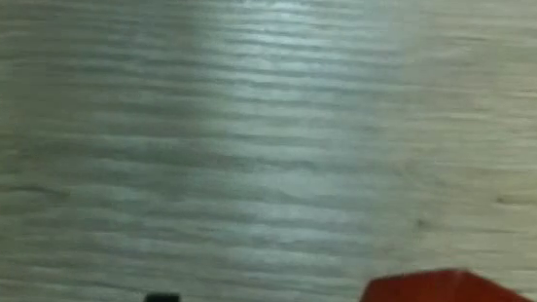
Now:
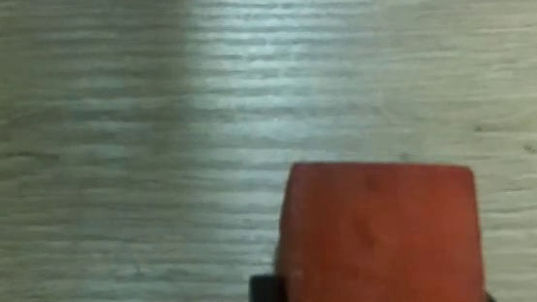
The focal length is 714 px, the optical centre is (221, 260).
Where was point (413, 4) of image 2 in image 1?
[447, 58]
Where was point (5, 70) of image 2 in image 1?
[18, 96]
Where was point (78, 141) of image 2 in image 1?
[88, 179]
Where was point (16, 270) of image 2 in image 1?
out of view
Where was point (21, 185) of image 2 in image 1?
[27, 222]
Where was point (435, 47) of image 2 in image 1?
[464, 107]
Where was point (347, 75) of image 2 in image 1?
[371, 131]
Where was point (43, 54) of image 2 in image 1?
[58, 81]
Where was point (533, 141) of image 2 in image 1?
out of view
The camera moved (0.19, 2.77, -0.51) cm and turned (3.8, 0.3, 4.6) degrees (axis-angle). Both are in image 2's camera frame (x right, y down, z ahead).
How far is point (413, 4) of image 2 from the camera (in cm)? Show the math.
Match in image 1: (447, 58)
Lens distortion: small
Without the rotation = (447, 58) rotated by (-3.8, -0.3, -4.6) degrees = (424, 92)
Disparity in y = 92 - 4 = 88 px
Pixels from centre = 92 - 260 = -168 px
Depth = (focal length * move down - pixels from centre * move ahead) / disparity = (714 * 2.77 - (-168) * (-0.51)) / 88 = (1977.78 - 85.68) / 88 = 1892.1 / 88 = 21.5 cm
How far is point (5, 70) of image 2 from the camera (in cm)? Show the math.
Match in image 1: (18, 96)
Lens distortion: small
Without the rotation = (18, 96) rotated by (-3.8, -0.3, -4.6) degrees = (6, 162)
Disparity in y = 162 - 70 = 92 px
Pixels from centre = 162 - 260 = -98 px
Depth = (focal length * move down - pixels from centre * move ahead) / disparity = (714 * 2.77 - (-98) * (-0.51)) / 92 = (1977.78 - 49.98) / 92 = 1927.8 / 92 = 21.0 cm
